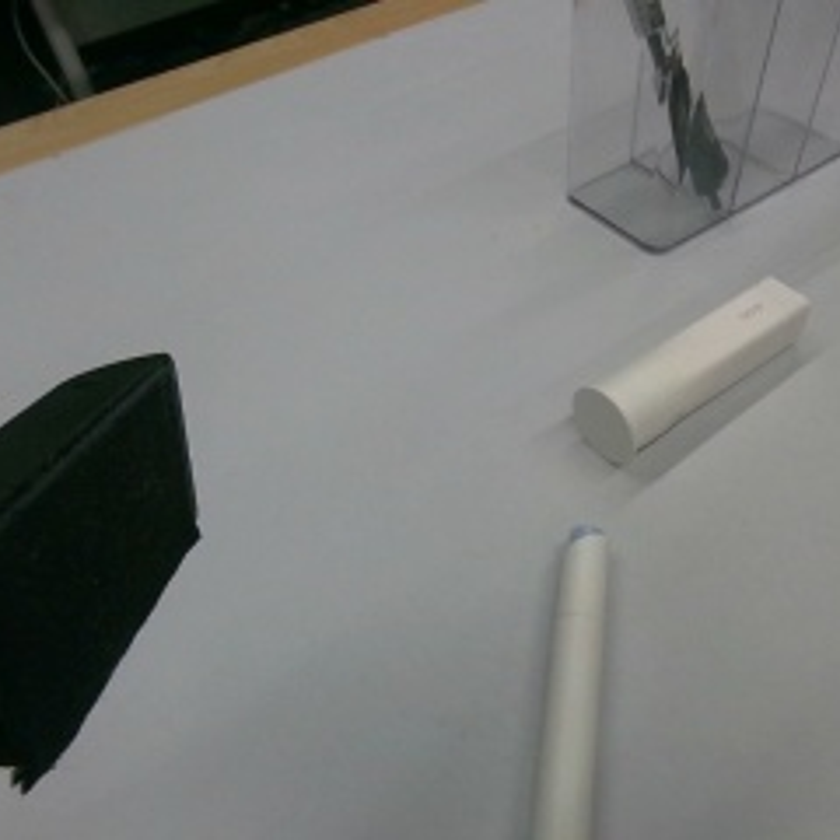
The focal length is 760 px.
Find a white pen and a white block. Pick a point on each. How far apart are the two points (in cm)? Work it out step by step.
White pen: pixel (572, 684), depth ≈ 18.7 cm
White block: pixel (687, 365), depth ≈ 24.1 cm
Gap across the image ≈ 9.3 cm
Depth gap = 24.1 - 18.7 = 5.4 cm
Distance = √(gap across the image² + depth gap²) = √(9.3² + 5.4²) = 10.8 cm
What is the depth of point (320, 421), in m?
0.26
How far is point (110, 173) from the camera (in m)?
0.39
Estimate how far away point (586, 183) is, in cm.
32.5
